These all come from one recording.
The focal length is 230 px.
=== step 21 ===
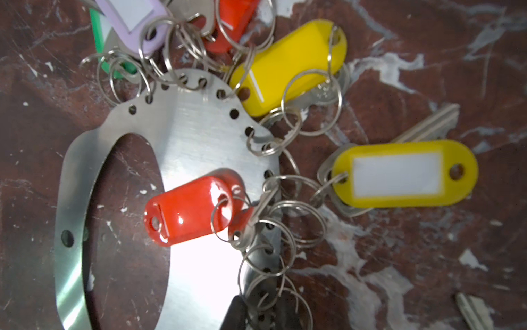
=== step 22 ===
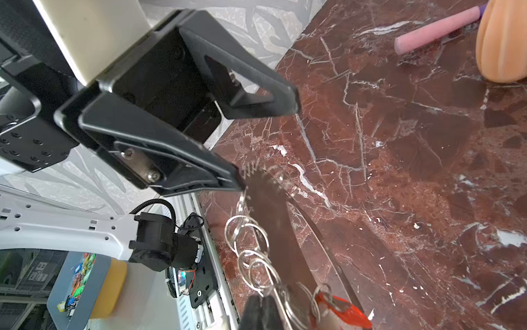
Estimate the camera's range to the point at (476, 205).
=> The distance from the camera to the point at (476, 205) comes out to 0.262 meters.
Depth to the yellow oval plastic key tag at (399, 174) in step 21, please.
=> The yellow oval plastic key tag at (399, 174) in step 21 appears at a camera distance of 0.088 meters.
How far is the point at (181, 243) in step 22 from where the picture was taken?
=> The point at (181, 243) in step 22 sits 0.467 meters from the camera.
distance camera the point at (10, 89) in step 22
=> The point at (10, 89) in step 22 has a depth from the camera of 0.189 meters.
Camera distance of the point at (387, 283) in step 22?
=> Relative to the camera, the point at (387, 283) in step 22 sits at a depth of 0.281 meters.
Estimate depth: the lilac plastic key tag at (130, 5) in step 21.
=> The lilac plastic key tag at (130, 5) in step 21 lies at roughly 0.102 meters from the camera.
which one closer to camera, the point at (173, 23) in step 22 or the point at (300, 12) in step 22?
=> Between the point at (173, 23) in step 22 and the point at (300, 12) in step 22, the one closer to the camera is the point at (173, 23) in step 22.
